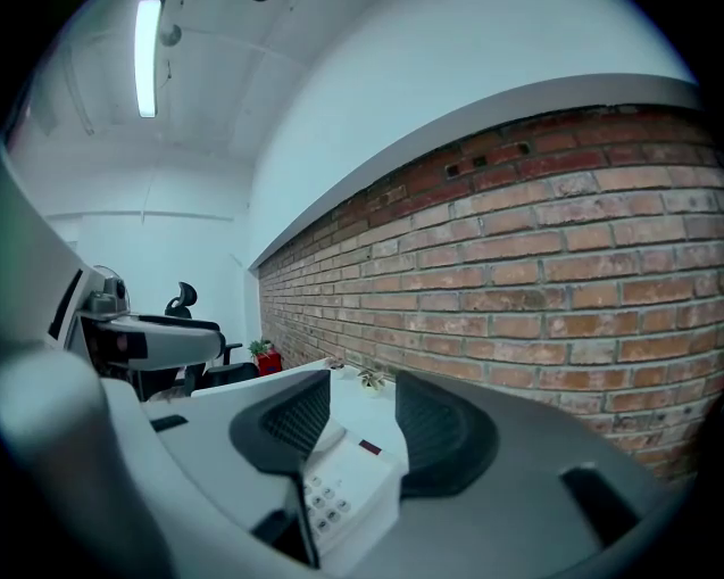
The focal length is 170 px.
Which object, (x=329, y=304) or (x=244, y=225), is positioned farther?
(x=244, y=225)

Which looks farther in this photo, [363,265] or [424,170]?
[363,265]

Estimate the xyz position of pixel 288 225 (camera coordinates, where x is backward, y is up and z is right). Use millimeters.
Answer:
(-801, 322, -374)

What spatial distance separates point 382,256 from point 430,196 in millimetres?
234

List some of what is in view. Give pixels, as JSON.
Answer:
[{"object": "phone", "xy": [341, 485]}]

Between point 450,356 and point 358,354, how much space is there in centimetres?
35.5

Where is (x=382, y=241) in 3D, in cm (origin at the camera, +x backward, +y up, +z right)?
(-55.3, 15.8, 6.8)

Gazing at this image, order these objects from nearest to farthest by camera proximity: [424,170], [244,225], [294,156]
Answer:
[424,170] < [294,156] < [244,225]

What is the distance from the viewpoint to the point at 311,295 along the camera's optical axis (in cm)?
91.7

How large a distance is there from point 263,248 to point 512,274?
143.9 centimetres

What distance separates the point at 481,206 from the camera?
1.083ft

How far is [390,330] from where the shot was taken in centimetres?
53.4

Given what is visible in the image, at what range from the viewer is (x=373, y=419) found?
1.179 feet

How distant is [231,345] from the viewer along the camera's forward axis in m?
1.24

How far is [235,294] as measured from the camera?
1839 mm

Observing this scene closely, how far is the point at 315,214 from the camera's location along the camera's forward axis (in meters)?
0.72

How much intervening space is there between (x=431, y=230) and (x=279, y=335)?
1420mm

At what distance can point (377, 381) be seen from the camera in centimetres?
43.5
